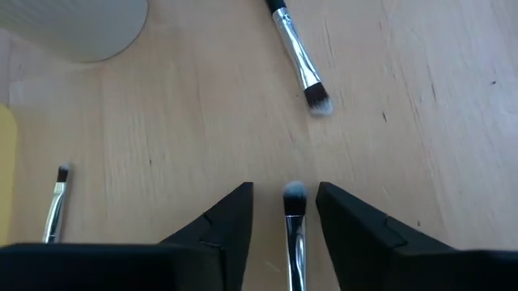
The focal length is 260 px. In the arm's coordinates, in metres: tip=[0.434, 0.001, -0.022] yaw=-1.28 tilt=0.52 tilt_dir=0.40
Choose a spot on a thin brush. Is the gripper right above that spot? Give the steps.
Thin brush: pixel (294, 196)
Spot straight below the gripper: (285, 193)
Error right in the picture ≈ 0.002 m
Error up in the picture ≈ -0.001 m
Picture right, in the arm's axes = (cos(yaw), sin(yaw)) = (cos(-1.28), sin(-1.28)) = (0.287, -0.958)
Picture up, in the arm's axes = (-sin(yaw), cos(yaw)) = (0.958, 0.287)
Move = error right × picture right + error up × picture up = 0.002 × (0.287, -0.958) + (-0.001) × (0.958, 0.287) = (0.000, -0.002) m
Target = tip + move = (0.434, 0.001) + (0.000, -0.002) = (0.434, -0.001) m
Length of the move = √(0.000² + (-0.002)²) = 0.002 m
Lined up (within 0.02 m)? 0.002 < 0.02, so yes
